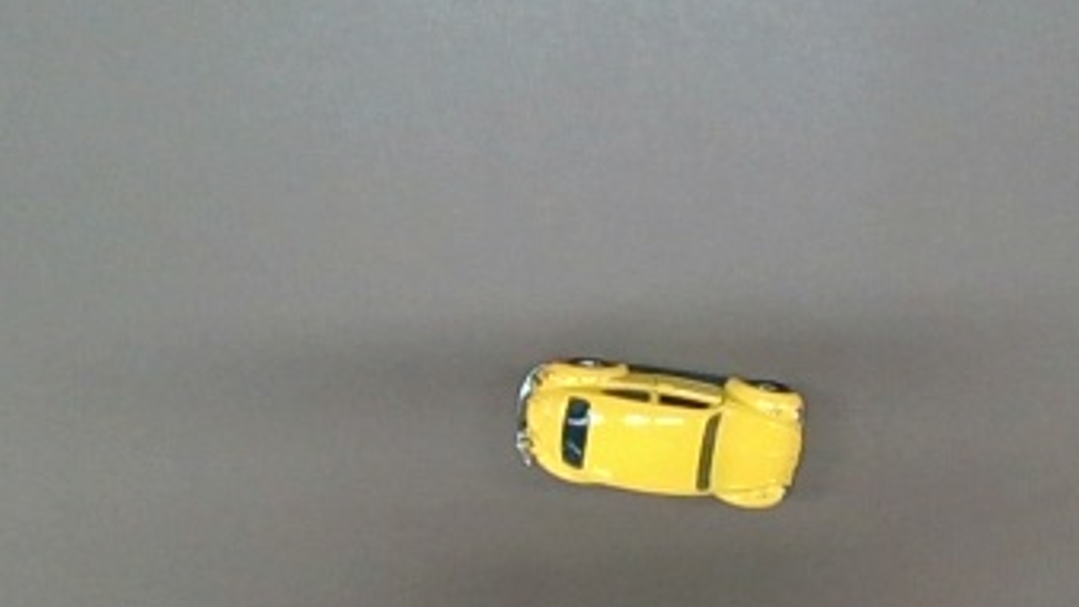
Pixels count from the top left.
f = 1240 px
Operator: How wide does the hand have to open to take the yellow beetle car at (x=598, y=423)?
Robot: around 45 millimeters
